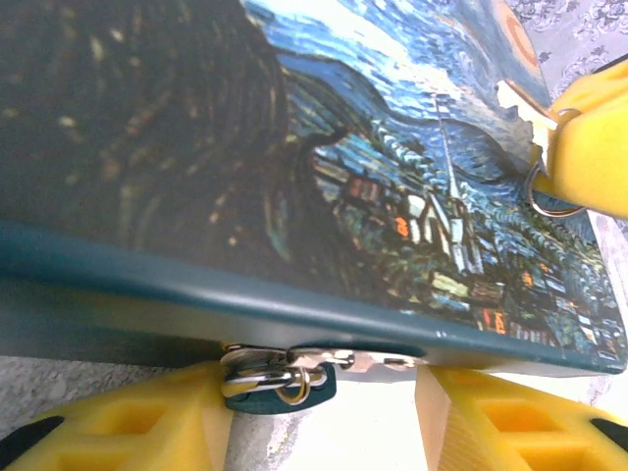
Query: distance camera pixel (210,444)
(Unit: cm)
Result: 7.7 cm
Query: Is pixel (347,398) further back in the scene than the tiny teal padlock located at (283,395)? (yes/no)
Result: Yes
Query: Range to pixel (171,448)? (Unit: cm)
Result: 5.8 cm
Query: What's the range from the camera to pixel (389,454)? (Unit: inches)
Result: 5.1 in
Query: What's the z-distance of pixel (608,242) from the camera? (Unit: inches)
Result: 16.1 in
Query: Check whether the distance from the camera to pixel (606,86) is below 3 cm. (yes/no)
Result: No
